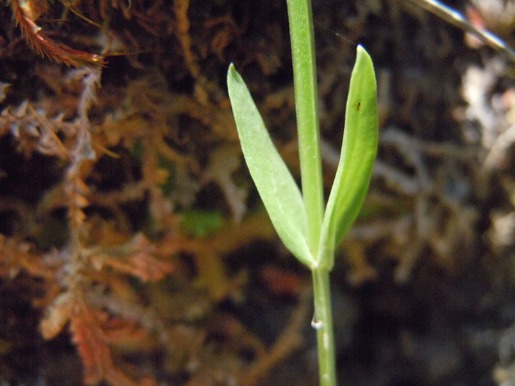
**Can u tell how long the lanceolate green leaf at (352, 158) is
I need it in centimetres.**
1.9 centimetres.

